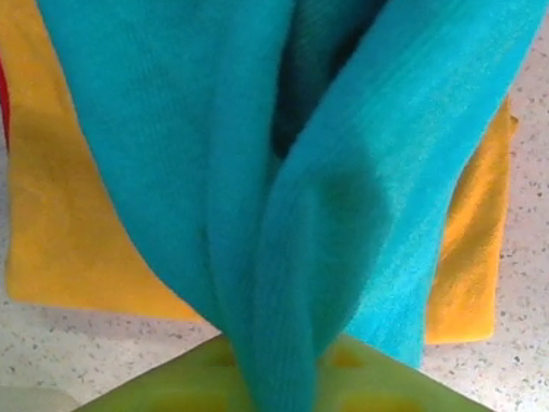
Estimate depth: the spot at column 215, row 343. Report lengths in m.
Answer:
0.086 m
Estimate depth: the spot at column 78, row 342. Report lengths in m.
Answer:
0.375 m
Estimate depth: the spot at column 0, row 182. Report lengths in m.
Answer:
0.374 m
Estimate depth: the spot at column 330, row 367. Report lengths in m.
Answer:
0.080 m
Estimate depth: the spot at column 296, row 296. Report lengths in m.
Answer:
0.075 m
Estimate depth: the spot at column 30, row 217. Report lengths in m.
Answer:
0.294 m
